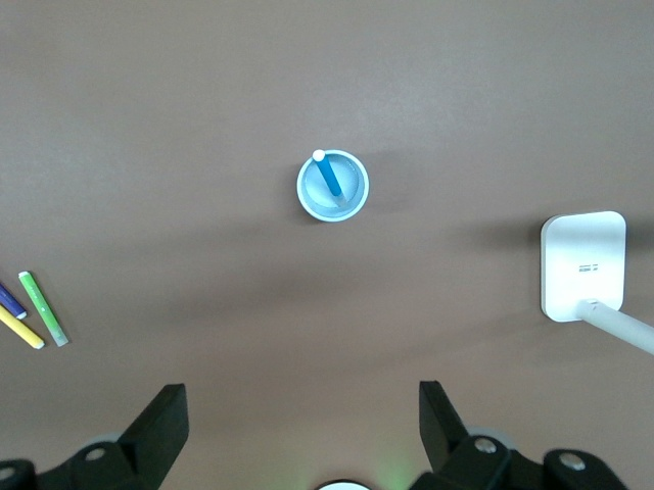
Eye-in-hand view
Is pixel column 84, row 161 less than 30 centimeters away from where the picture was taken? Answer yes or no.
No
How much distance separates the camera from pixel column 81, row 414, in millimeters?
683 millimeters
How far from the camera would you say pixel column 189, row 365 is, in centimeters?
66.0 centimeters
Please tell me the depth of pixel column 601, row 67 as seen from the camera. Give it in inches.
21.7 inches
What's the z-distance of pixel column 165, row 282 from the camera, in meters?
0.629 meters
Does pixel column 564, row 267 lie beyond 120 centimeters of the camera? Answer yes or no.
No
